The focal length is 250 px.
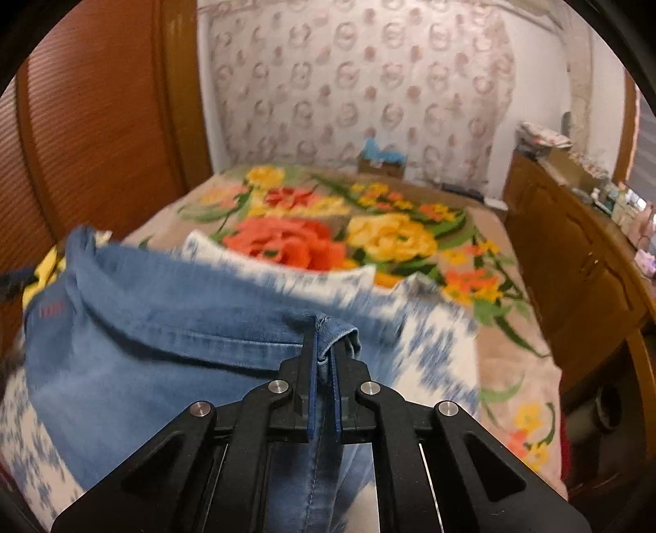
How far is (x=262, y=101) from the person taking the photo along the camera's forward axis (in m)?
1.598

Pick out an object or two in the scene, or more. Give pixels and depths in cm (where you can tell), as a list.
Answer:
- blue-and-white floral cloth (418,340): 22.3 cm
- pants (164,353)

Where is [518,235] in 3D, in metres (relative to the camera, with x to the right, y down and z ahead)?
(1.354, -0.244, 1.327)

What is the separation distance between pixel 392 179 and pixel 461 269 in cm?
68.8

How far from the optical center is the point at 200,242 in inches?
25.61

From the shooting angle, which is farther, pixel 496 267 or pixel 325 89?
pixel 325 89

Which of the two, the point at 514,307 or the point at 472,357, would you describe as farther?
the point at 514,307

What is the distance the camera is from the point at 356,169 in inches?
71.90

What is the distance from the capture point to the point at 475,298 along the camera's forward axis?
59.9 centimetres

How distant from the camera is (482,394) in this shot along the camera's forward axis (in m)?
0.401

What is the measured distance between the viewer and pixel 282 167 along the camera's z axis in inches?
49.87

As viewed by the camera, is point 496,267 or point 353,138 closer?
point 496,267

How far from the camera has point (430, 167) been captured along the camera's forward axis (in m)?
1.614

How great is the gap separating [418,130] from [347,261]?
1.372m

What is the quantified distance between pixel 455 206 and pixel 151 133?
144.6cm

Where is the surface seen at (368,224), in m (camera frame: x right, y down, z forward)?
(0.168, -0.167, 0.875)

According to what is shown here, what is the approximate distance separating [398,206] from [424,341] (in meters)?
0.854

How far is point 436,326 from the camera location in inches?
9.18
